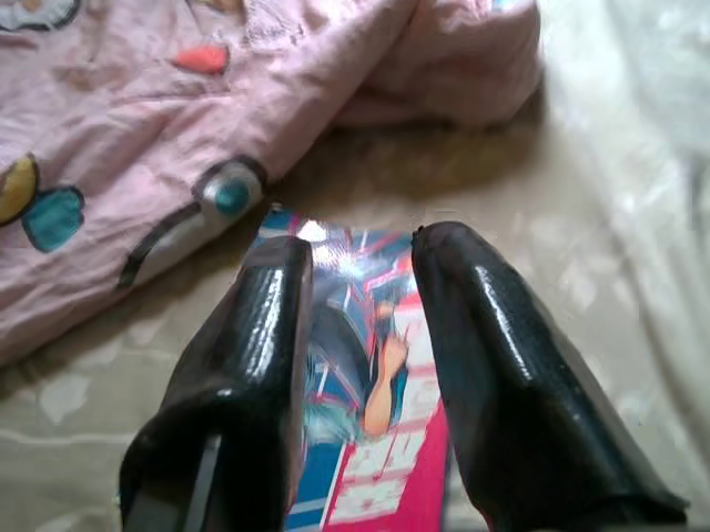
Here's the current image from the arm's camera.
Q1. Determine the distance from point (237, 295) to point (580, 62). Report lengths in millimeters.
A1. 555 mm.

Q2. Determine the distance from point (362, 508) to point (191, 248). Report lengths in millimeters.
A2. 204 mm.

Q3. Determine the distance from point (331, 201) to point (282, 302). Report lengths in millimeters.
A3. 306 mm.

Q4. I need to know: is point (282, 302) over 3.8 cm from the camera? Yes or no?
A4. Yes.

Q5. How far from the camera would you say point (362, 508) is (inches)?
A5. 8.3 in.

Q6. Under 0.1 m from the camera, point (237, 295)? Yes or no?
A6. Yes.

